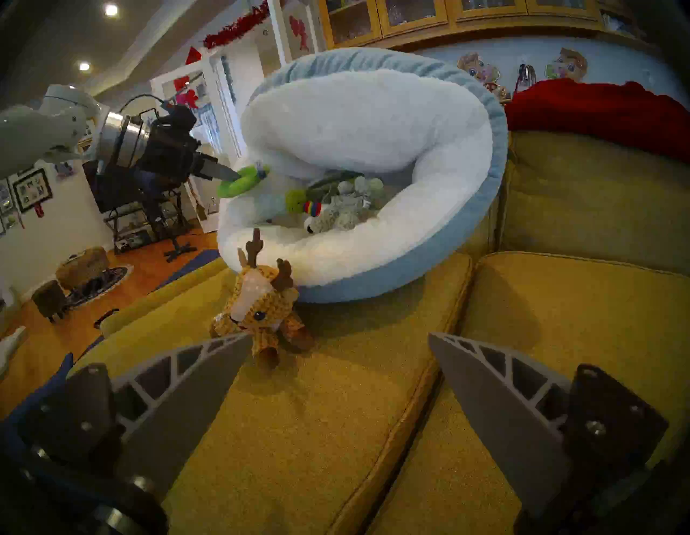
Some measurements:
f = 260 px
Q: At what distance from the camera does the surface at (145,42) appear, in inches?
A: Roughly 90.2 in.
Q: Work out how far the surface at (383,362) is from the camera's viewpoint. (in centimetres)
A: Somewhere near 31.1 cm.
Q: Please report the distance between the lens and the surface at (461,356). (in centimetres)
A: It's roughly 8.5 cm from the lens.
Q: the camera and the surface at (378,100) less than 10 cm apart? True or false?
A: false
